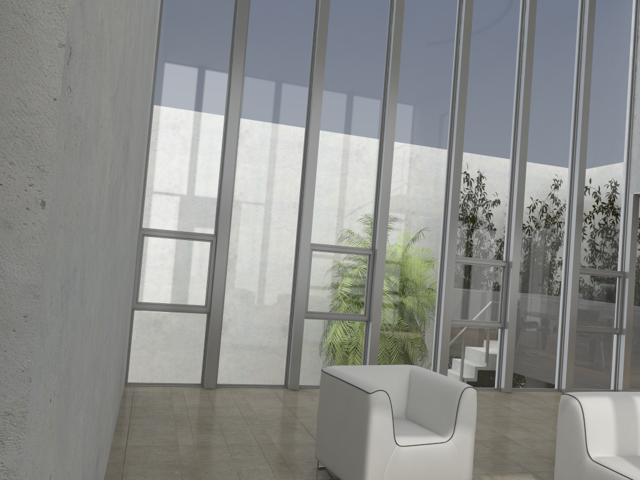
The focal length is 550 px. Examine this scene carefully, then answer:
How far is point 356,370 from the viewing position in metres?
3.82

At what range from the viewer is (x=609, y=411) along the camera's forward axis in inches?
137

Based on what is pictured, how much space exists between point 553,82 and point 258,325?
495 centimetres

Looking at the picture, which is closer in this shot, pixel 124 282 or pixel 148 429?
pixel 124 282

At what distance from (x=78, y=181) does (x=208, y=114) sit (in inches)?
198

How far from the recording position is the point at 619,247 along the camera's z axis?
24.8ft

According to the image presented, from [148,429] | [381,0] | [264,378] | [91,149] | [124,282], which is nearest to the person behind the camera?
[91,149]

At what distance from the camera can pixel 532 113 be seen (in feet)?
23.6

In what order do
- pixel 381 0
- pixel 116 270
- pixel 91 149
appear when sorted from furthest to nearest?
pixel 381 0 → pixel 116 270 → pixel 91 149

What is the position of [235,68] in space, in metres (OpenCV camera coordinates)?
(-0.91, -1.85, 5.97)

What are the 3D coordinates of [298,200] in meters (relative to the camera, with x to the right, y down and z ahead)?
(-0.24, -0.44, 6.26)

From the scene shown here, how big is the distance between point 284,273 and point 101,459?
345 cm

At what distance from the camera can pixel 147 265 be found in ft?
19.0

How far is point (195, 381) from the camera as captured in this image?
5.90 metres

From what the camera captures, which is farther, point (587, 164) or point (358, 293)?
point (587, 164)

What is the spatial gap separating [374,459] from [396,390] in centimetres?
76

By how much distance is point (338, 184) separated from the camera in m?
6.40

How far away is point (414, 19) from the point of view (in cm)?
672

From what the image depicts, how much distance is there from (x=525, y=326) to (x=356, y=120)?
3.40 m

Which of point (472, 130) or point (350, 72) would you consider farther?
point (472, 130)

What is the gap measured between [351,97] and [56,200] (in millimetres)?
5817

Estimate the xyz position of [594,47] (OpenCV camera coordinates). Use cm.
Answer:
(371, -260, 748)

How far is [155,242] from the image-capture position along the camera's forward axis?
229 inches
